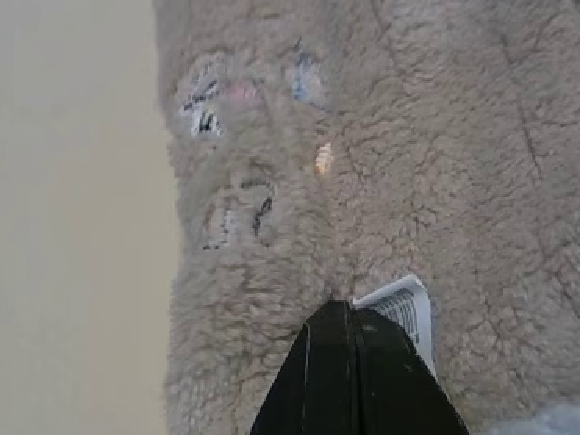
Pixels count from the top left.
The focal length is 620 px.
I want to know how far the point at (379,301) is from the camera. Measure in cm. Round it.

11

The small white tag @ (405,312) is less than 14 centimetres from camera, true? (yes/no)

Yes.

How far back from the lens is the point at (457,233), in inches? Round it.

4

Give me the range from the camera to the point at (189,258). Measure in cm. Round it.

12

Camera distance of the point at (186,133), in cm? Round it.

13

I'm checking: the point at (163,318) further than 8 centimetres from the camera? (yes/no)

Yes.

